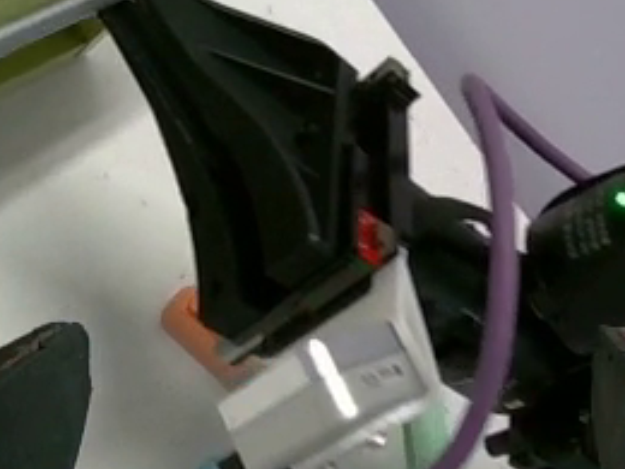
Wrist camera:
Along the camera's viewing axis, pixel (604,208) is 303 millimeters out.
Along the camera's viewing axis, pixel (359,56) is 668 millimeters out.
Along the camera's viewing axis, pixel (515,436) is 369 millimeters out.
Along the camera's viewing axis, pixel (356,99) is 332 millimeters out.
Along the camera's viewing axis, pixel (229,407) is 252 millimeters out.
